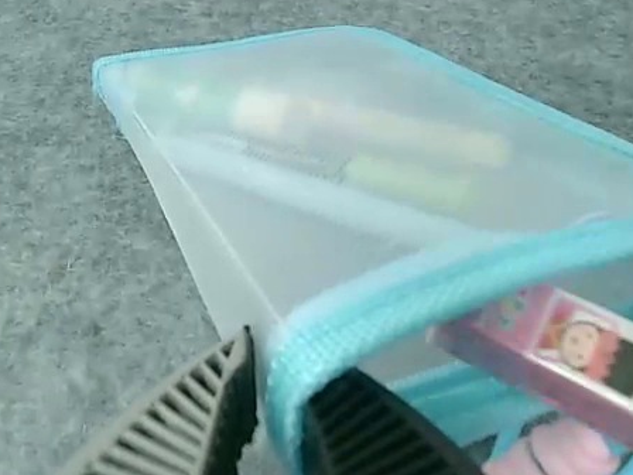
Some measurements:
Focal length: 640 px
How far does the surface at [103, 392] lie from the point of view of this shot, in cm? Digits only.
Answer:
20.0
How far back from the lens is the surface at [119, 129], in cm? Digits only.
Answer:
26.9
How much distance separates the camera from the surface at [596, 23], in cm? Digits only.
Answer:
33.0
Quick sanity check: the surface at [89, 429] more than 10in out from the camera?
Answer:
nope
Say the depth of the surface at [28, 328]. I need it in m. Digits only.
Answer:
0.213
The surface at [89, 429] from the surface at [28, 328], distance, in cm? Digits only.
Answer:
4.3
